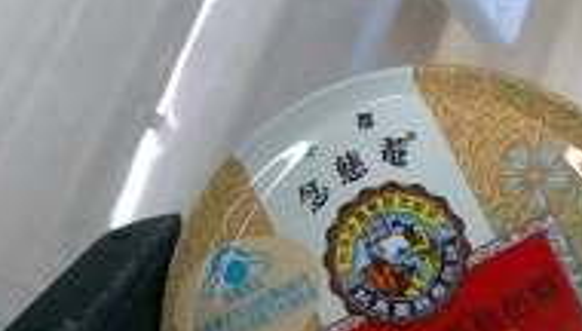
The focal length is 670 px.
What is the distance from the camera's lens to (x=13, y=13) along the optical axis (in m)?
0.272

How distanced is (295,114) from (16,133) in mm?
201

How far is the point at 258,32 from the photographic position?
26.5 centimetres

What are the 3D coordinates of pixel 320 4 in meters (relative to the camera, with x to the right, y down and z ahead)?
(0.012, -0.063, 0.267)

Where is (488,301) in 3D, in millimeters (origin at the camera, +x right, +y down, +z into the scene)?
(24, 17, 78)

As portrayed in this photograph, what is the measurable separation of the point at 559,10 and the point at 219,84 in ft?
0.453

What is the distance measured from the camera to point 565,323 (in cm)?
7.7

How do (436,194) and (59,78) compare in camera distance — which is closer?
(436,194)

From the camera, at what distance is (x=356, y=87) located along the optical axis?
0.276ft

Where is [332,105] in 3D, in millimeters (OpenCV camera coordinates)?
(5, -7, 84)

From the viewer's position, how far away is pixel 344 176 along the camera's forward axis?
3.23 inches

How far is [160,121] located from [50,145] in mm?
41

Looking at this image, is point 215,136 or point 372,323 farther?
point 215,136

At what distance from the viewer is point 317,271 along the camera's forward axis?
0.081 metres

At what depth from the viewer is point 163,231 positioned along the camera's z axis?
94 mm

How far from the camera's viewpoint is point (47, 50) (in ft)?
0.875

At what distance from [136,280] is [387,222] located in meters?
0.032

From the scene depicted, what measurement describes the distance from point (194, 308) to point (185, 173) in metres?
0.171

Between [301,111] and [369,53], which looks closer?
[301,111]

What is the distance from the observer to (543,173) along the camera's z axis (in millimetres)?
80
